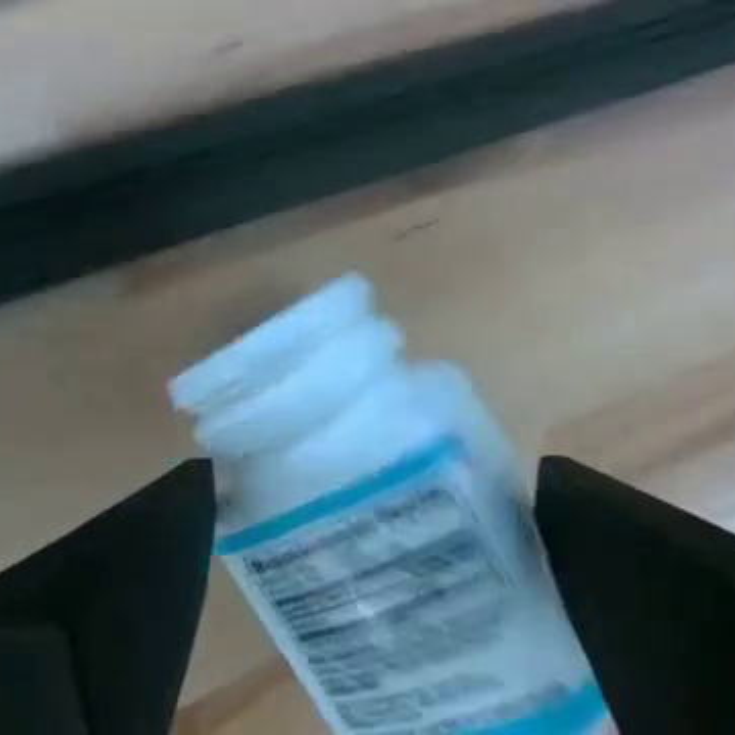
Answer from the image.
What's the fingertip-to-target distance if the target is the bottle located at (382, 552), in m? 0.010 m.
